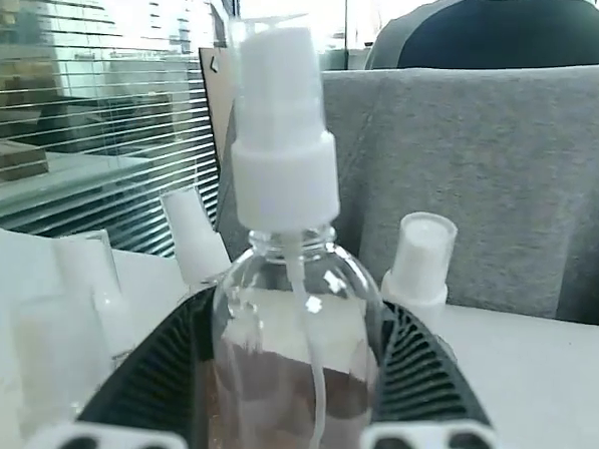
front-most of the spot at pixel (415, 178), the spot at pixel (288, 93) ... spot at pixel (288, 93)
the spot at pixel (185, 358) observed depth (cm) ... 10.0
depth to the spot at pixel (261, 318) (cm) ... 10.7
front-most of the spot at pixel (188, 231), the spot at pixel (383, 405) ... spot at pixel (383, 405)
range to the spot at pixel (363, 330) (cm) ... 10.8
